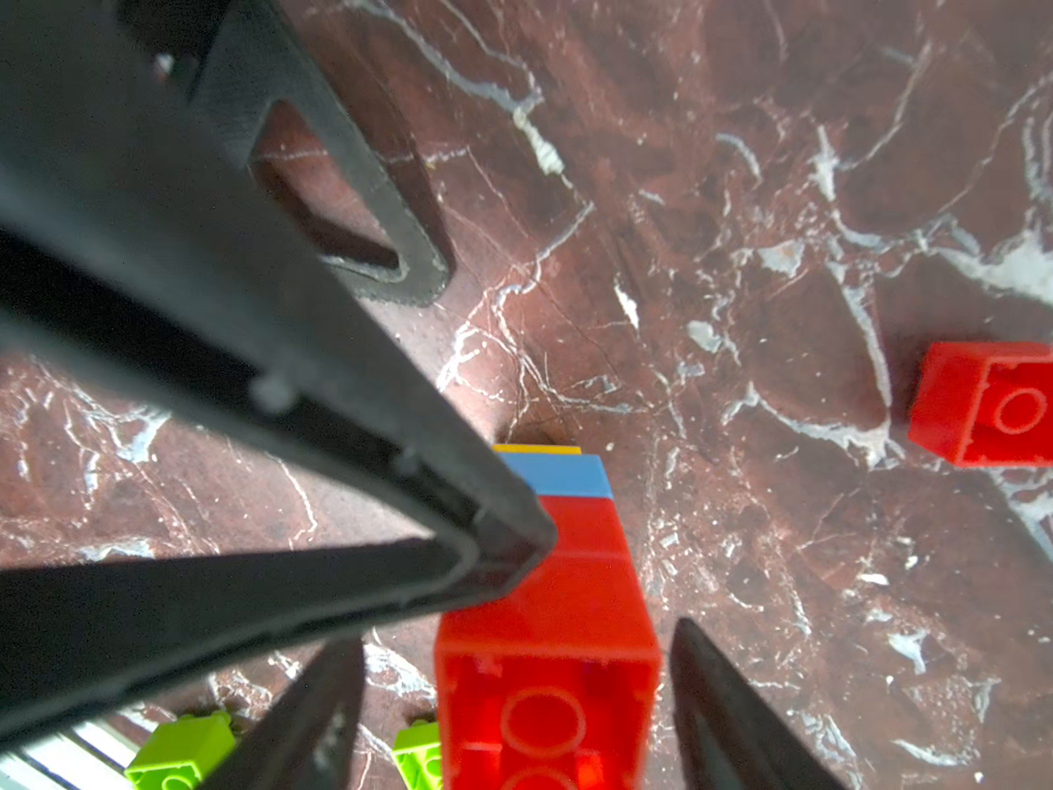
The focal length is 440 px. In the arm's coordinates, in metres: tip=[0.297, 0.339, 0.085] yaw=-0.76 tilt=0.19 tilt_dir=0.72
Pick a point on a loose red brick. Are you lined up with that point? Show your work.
Loose red brick: pixel (1005, 407)
Where the gripper would land: (519, 639)
Offset right in the image ≈ 0.144 m
Offset up in the image ≈ 0.035 m
Image right, in the arm's axes = (cos(yaw), sin(yaw)) = (cos(-0.76), sin(-0.76)) = (0.725, -0.689)
Image up, in the arm's axes = (-sin(yaw), cos(yaw)) = (0.689, 0.725)
Move = offset right * image right + offset up * image up = 0.144 * (0.725, -0.689) + 0.035 * (0.689, 0.725) = (0.129, -0.074) m
Target = tip + move = (0.297, 0.339) + (0.129, -0.074) = (0.426, 0.265) m
Distance to move = sqrt(0.129^2 + (-0.074)^2) = 0.149 m
Lined up (within 0.02 m)? 0.149 >= 0.02, so no
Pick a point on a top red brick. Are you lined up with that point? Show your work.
Top red brick: pixel (544, 649)
Where the gripper would land: (519, 639)
Offset right in the image ≈ 0.003 m
Offset up in the image ≈ 0.023 m, ignoring height (the point only appears below the landing spot because of the viewpoint)
Image right, in the arm's axes = (cos(yaw), sin(yaw)) = (cos(-0.76), sin(-0.76)) = (0.725, -0.689)
Image up, in the arm's axes = (-sin(yaw), cos(yaw)) = (0.689, 0.725)
Move = offset right * image right + offset up * image up = 0.003 * (0.725, -0.689) + 0.023 * (0.689, 0.725) = (0.018, 0.015) m
Target = tip + move = (0.297, 0.339) + (0.018, 0.015) = (0.315, 0.354) m
Distance to move = sqrt(0.018^2 + 0.015^2) = 0.023 m
Lined up (within 0.02 m)? 0.023 >= 0.02, so no
